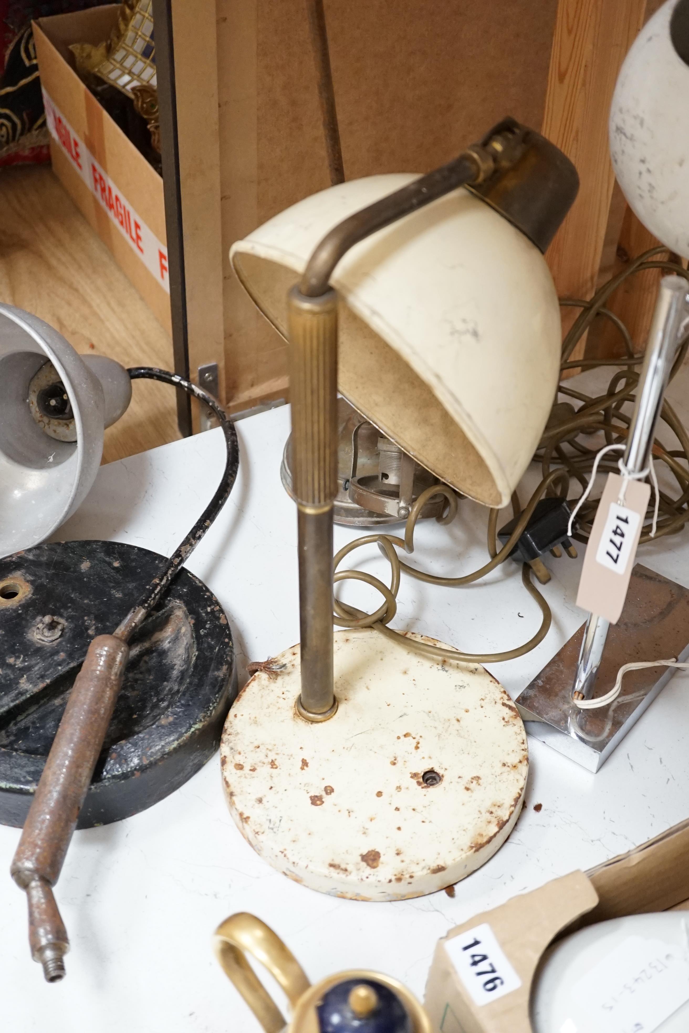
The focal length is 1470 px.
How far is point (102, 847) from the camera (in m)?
0.793
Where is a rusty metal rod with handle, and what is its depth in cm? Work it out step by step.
Position in the image: (94, 722)
Edges: (32, 953), (210, 396)
Apparent span = √((210 − 32)² + (953 − 396)²) = 585 px
Physical span ≈ 29.7 cm
Distance = focal length × physical span / apparent span = 1470 × 29.7 / 585 = 74.6 cm
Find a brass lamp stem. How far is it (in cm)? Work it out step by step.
Position in the image: (314, 351)
Edges: (298, 708), (505, 119)
Apparent span = √((505 − 298)² + (708 − 119)²) = 624 px
Physical span ≈ 28.1 cm
Distance = focal length × physical span / apparent span = 1470 × 28.1 / 624 = 66.2 cm
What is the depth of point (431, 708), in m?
0.831
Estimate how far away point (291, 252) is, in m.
0.637
